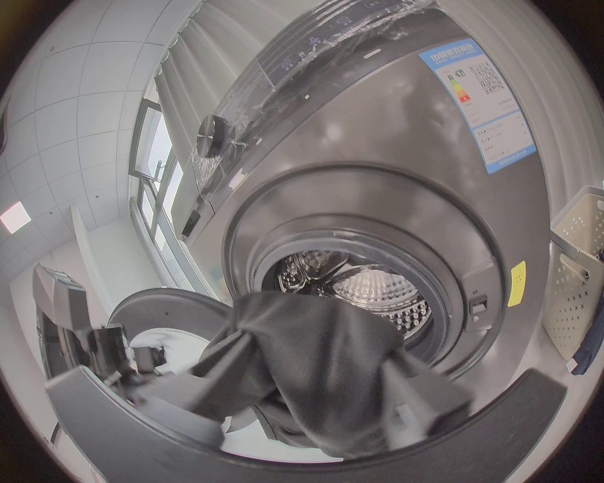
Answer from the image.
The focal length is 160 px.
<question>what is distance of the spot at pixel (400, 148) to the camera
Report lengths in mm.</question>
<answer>The spot at pixel (400, 148) sits 109 mm from the camera.</answer>
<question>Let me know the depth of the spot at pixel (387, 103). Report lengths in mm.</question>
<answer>The depth of the spot at pixel (387, 103) is 97 mm.</answer>
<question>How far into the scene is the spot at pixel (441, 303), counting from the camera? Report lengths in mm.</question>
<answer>Along the camera's viewing axis, the spot at pixel (441, 303) is 139 mm out.</answer>
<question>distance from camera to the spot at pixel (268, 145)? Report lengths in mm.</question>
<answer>Seen from the camera, the spot at pixel (268, 145) lies at a depth of 158 mm.</answer>
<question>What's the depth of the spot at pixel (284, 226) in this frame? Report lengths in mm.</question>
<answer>The picture puts the spot at pixel (284, 226) at a depth of 207 mm.</answer>
